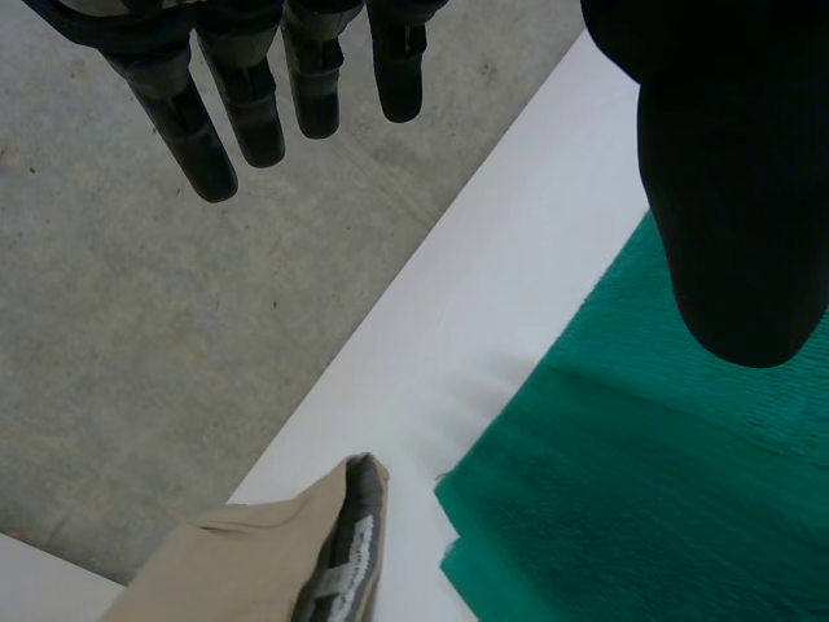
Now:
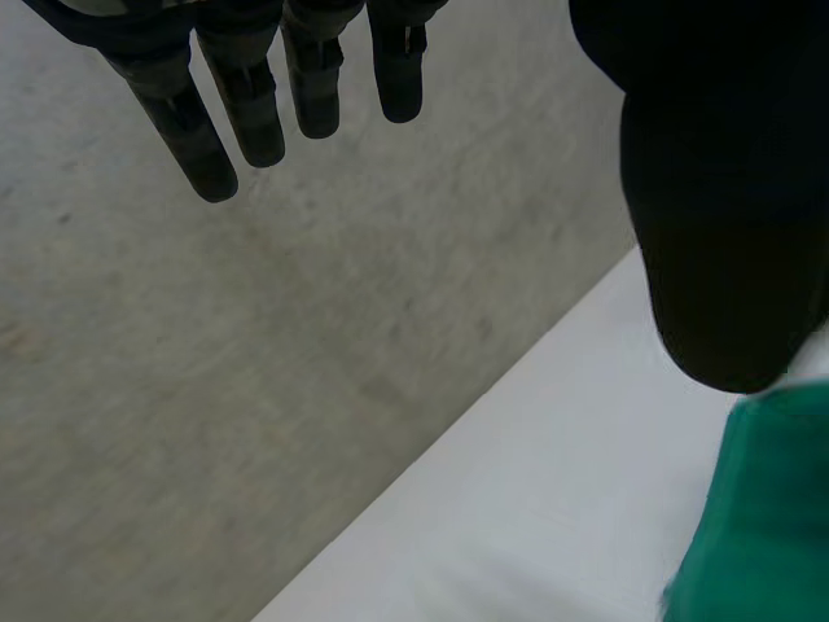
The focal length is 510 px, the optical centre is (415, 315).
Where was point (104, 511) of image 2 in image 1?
[155, 306]
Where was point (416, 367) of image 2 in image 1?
[424, 123]
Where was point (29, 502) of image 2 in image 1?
[83, 307]
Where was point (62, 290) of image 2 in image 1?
[29, 88]
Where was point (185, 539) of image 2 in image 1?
[239, 321]
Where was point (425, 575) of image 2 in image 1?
[476, 285]
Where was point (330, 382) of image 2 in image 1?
[340, 151]
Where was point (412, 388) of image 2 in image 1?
[424, 146]
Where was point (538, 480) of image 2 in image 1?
[574, 176]
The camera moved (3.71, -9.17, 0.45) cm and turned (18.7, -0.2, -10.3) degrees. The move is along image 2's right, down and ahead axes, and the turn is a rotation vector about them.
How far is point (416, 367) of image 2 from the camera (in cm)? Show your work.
Same point in image 1: (424, 123)
Lens distortion: small
Corrected for the turn = (424, 123) rotated by (-18.7, 0.2, 10.3) degrees = (443, 301)
Parallax in y = 301 − 367 = -66 px
Pixels from centre = 301 − 315 = -14 px
Depth = (focal length × move down − pixels from centre × move ahead) / parallax = (510 × (-9.17) − (-14) × 0.45) / (-66) = (-4676.7 − (-6.3)) / (-66) = -4670.4 / (-66) = 70.8 cm
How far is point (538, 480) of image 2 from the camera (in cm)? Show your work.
Same point in image 1: (574, 176)
Lens distortion: small
Corrected for the turn = (574, 176) rotated by (-18.7, 0.2, 10.3) degrees = (579, 375)
Parallax in y = 375 − 480 = -105 px
Pixels from centre = 375 − 315 = 60 px
Depth = (focal length × move down − pixels from centre × move ahead) / parallax = (510 × (-9.17) − 60 × 0.45) / (-105) = (-4676.7 − 27) / (-105) = -4703.7 / (-105) = 44.8 cm
